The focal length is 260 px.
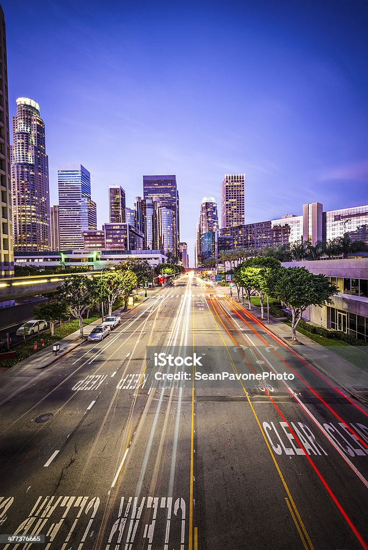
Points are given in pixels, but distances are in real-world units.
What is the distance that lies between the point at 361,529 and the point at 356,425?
626cm

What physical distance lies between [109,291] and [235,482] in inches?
1237

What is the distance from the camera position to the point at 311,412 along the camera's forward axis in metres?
14.6

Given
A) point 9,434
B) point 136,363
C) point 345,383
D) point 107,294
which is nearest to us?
point 9,434

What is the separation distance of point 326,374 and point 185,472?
1414cm

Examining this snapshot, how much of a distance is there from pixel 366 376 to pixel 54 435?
68.4ft

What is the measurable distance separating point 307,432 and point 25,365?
74.3 feet

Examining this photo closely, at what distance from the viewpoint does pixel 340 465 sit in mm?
10633

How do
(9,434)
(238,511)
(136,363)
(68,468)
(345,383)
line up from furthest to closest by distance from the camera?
1. (136,363)
2. (345,383)
3. (9,434)
4. (68,468)
5. (238,511)

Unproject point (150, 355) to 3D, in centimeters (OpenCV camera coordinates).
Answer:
(-323, 778, 2461)

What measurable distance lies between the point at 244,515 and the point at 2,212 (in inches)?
2145

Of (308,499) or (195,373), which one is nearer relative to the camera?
(308,499)

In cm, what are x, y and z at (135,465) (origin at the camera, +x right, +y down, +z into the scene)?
(-205, 811, 1088)

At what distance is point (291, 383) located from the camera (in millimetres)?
18266

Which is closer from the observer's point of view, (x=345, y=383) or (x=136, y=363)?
(x=345, y=383)

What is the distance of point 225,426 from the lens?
44.1 feet

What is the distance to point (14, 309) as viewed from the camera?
4081 cm

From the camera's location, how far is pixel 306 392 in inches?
668

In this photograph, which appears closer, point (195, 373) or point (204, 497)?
point (204, 497)

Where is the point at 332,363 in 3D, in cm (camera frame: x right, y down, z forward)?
(1245, 748, 2150)

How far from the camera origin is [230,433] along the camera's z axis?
12852 mm

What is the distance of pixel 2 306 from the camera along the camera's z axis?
123 feet

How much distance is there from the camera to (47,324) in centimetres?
3744
